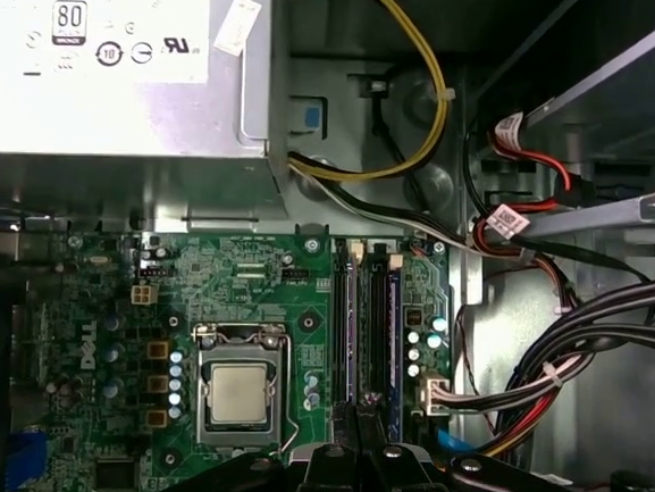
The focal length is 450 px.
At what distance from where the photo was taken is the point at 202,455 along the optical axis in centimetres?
24.9

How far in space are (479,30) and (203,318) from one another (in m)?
0.215

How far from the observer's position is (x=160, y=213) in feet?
0.778

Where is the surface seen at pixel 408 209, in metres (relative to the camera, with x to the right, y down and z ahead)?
(0.047, -0.021, 0.263)

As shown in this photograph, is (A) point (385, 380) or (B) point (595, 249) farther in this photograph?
(A) point (385, 380)

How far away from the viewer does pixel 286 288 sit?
0.257 meters

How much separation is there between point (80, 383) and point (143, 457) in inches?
2.13

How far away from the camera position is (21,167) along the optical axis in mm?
130

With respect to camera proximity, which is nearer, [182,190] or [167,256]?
[182,190]

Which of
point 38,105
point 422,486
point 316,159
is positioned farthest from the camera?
point 316,159

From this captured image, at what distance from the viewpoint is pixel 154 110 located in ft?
0.378

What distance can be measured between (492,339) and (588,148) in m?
0.123

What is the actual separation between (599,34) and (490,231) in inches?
3.94

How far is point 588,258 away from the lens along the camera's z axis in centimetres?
19.7

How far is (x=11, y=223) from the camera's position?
0.816 feet

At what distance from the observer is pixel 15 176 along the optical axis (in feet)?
0.472

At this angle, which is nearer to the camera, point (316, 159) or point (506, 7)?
point (506, 7)

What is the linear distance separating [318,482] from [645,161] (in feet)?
0.931

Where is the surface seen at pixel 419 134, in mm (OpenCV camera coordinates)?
(57, -68, 276)

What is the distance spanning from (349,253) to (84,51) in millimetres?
167

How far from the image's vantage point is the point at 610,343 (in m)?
0.198

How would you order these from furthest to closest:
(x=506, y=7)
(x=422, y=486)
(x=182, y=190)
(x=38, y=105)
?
(x=506, y=7)
(x=182, y=190)
(x=38, y=105)
(x=422, y=486)

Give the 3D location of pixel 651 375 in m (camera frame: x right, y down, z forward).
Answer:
(0.206, 0.083, 0.283)
